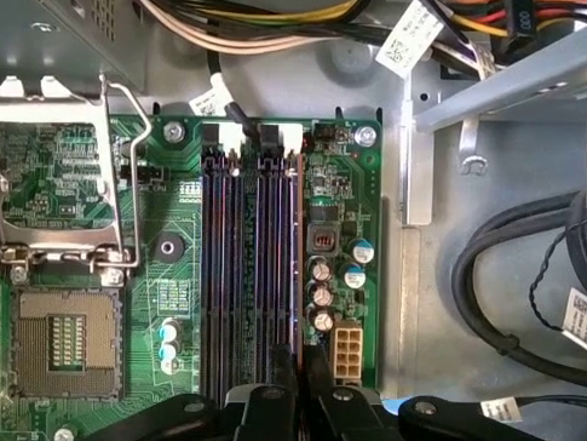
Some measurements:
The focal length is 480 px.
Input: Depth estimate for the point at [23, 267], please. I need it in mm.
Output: About 171 mm from the camera.
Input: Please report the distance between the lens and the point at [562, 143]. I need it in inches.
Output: Estimated at 7.9 in.
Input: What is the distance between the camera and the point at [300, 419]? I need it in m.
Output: Roughly 0.124 m from the viewpoint.
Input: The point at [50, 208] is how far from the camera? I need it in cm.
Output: It's about 17.3 cm away.
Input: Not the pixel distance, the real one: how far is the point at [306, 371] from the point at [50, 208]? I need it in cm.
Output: 11.1 cm
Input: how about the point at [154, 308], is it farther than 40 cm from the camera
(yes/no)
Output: No.
